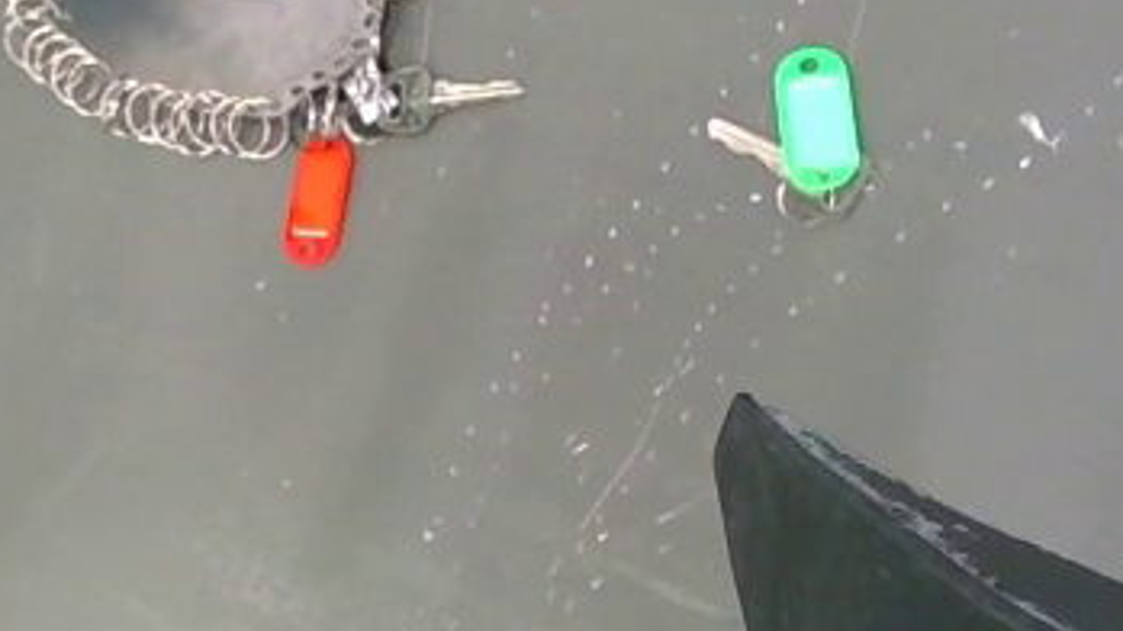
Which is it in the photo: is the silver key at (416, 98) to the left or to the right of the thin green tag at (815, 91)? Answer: left
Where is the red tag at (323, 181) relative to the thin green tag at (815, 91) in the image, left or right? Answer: left
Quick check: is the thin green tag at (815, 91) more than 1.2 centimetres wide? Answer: Yes.
